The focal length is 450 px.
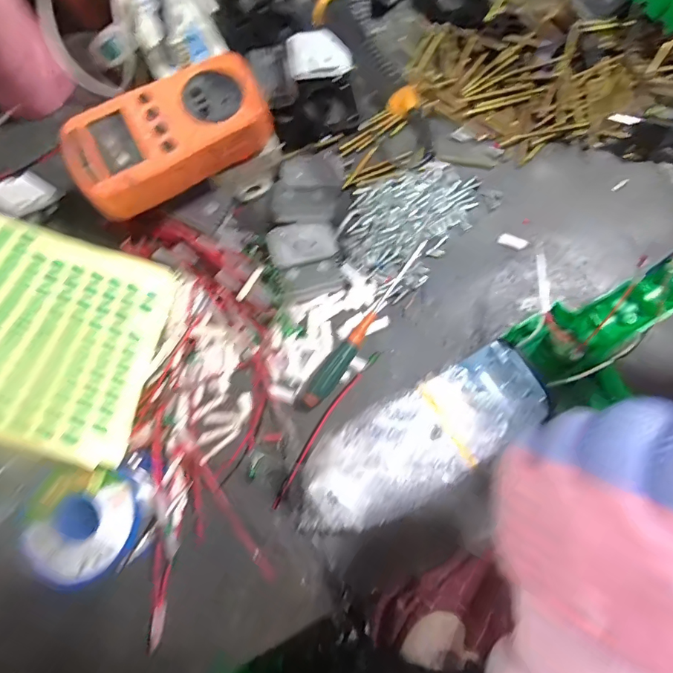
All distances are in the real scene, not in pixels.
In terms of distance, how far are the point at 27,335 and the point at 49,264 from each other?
2.35 inches

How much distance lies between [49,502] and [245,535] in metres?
0.118

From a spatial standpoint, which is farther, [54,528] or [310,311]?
[310,311]

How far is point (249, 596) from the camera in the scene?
29.1cm

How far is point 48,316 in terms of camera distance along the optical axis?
0.927 feet

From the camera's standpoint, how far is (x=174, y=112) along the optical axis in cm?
29.4

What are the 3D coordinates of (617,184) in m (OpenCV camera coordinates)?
(0.223, -0.120, 0.354)

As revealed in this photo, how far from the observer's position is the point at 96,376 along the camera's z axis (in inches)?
10.87

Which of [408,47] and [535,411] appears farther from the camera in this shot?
[408,47]

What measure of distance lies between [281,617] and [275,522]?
58mm

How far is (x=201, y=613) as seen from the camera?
0.940 feet

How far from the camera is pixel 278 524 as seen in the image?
300 mm

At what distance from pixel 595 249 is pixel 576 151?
87 mm

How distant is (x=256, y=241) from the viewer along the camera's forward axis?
33.7cm

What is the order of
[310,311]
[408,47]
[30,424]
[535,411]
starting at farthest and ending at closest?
[408,47] → [310,311] → [535,411] → [30,424]

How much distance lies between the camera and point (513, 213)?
1.152 feet

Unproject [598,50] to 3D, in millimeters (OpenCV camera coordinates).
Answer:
(217, -237, 371)

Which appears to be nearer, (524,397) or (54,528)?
(54,528)

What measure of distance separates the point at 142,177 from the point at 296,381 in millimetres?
166

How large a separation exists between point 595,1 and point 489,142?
164 mm

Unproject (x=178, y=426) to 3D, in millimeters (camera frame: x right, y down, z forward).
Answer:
(-110, 63, 310)

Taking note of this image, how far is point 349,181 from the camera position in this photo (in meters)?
0.354

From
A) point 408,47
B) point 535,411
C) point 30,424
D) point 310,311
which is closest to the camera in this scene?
point 30,424
